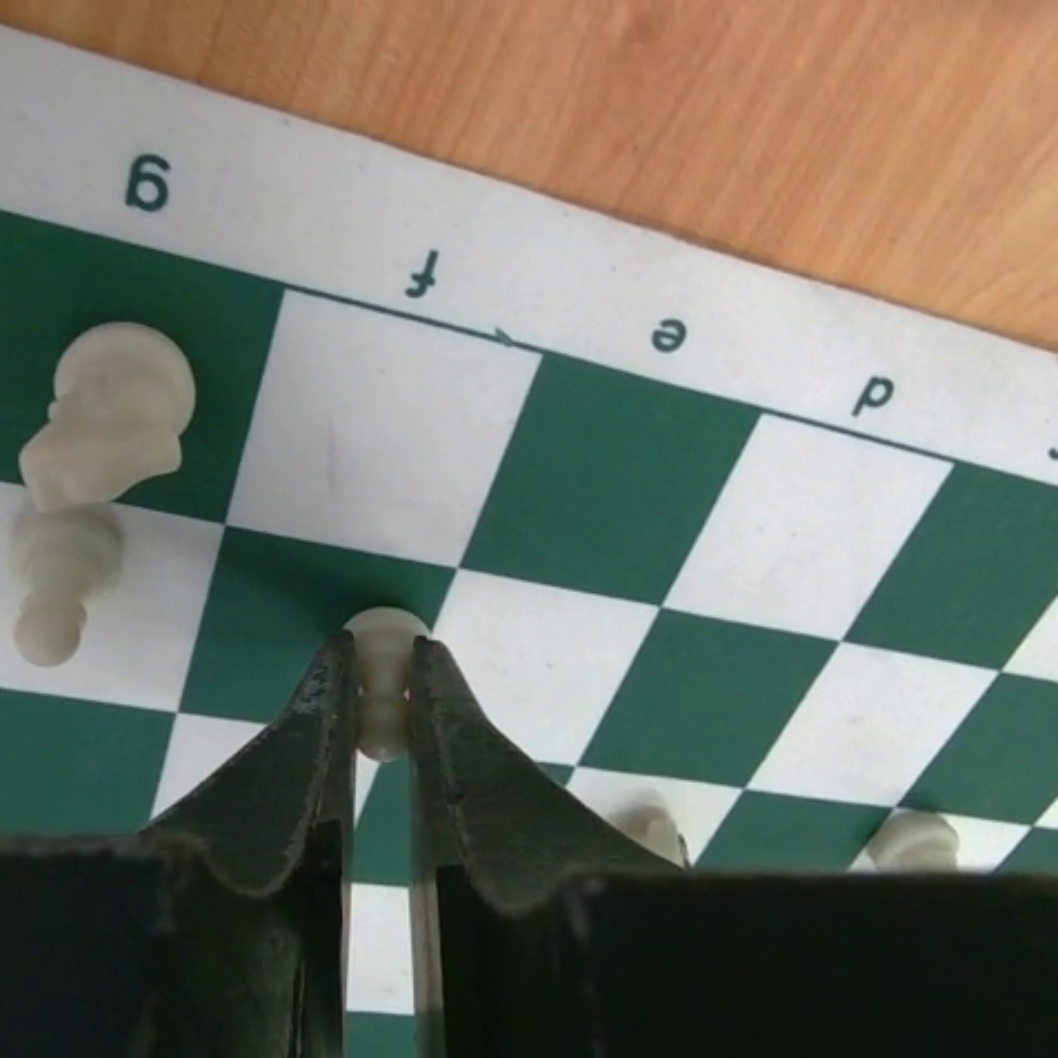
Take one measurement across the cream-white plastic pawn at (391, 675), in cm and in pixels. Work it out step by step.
Real span ≈ 2.4 cm
Endpoints: (384, 606), (401, 757)
Apparent span = √((401 - 384)² + (757 - 606)²) = 152 px
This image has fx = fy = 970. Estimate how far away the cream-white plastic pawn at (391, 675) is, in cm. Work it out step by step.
Distance from the camera = focal length · real span / apparent span = 970 · 2.4 / 152 = 15.3 cm
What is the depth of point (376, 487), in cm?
14.4
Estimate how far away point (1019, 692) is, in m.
0.19
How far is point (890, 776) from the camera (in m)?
0.19
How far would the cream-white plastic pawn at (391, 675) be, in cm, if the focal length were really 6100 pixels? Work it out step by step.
Distance from the camera = focal length · real span / apparent span = 6100 · 2.4 / 152 = 96.3 cm
